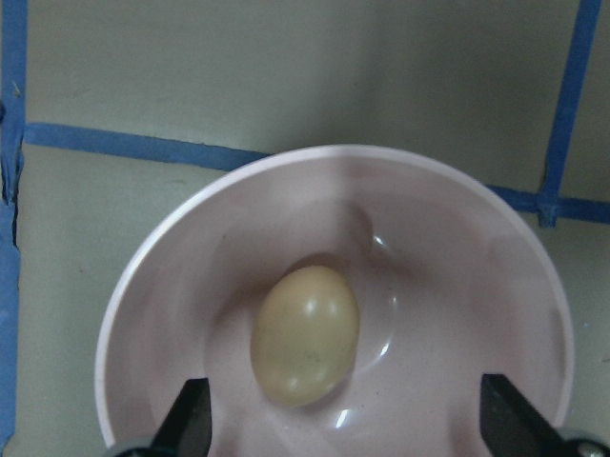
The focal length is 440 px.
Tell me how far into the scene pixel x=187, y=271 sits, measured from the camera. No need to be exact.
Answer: Approximately 16 centimetres
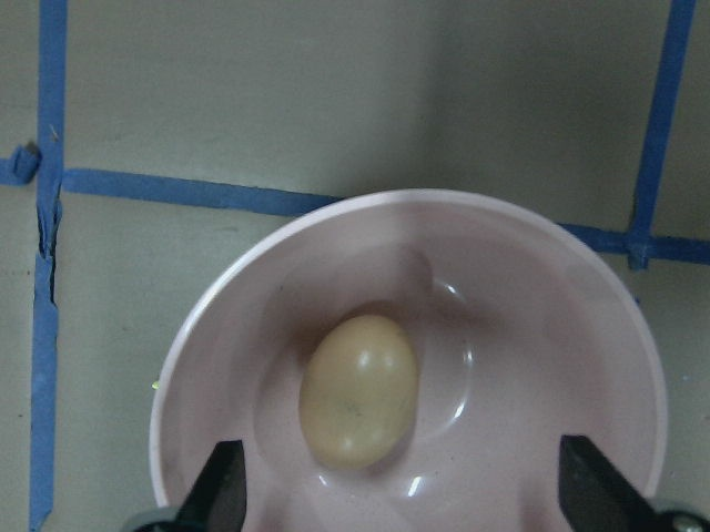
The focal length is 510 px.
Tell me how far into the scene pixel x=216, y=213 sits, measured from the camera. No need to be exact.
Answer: Approximately 20 centimetres
